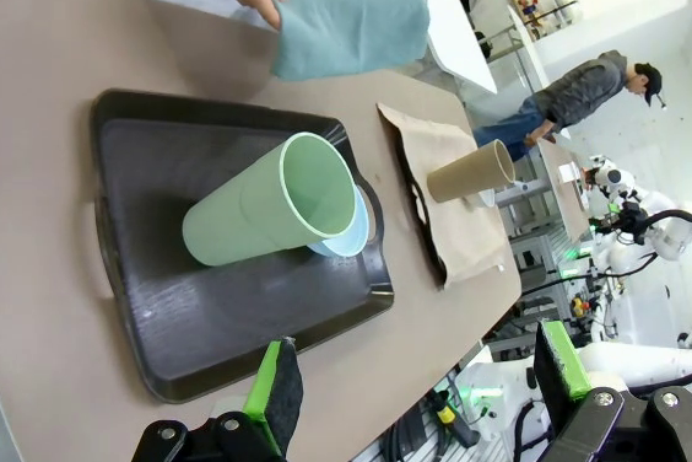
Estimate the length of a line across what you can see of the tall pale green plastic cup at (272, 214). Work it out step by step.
Physical span ≈ 7.3 cm
Opposite edges: (243, 171), (295, 247)
Span in the image = √((295 - 243)² + (247 - 171)²) = 92 px
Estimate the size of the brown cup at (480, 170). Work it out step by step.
Physical span ≈ 17.5 cm
Opposite edges: (429, 192), (510, 158)
Span in the image = √((510 - 429)² + (192 - 158)²) = 88 px
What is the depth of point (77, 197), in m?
0.322
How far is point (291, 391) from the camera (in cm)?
11.9
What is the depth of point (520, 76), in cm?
375.0
